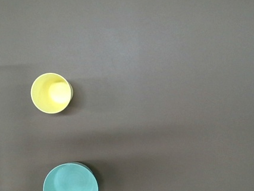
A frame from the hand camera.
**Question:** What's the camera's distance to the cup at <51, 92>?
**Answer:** 50.8 cm

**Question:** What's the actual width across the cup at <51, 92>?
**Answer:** 8.7 cm

